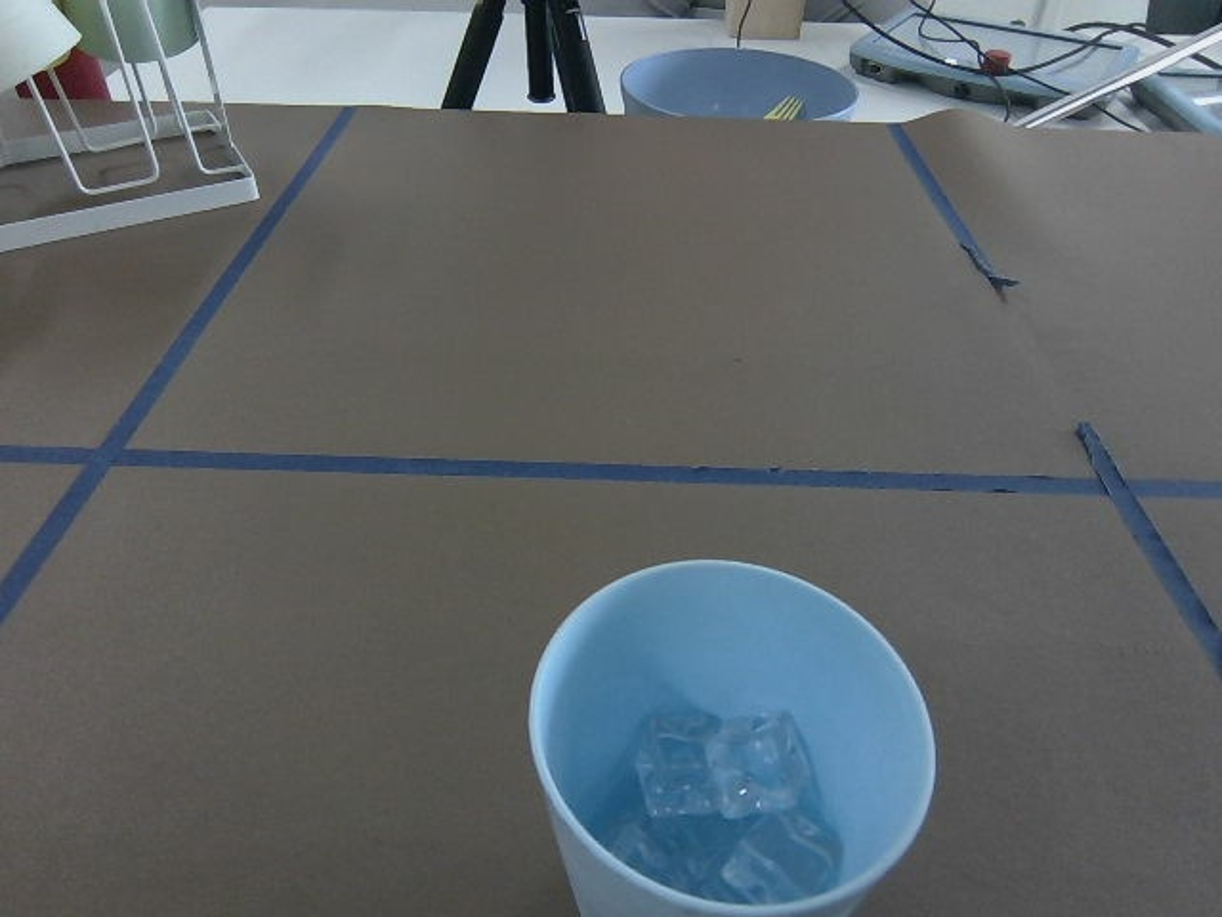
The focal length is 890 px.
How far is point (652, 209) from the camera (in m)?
0.536
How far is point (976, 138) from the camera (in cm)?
63.0
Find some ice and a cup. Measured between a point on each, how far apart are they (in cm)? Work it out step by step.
Ice: pixel (757, 755), depth ≈ 22.0 cm
Cup: pixel (728, 639), depth ≈ 21.6 cm
Offset across the image ≈ 3.1 cm
Depth offset = 22.0 - 21.6 = 0.4 cm
Total distance = √(offset across the image² + depth offset²) = √(3.1² + 0.4²) = 3.1 cm
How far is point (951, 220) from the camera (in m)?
0.530
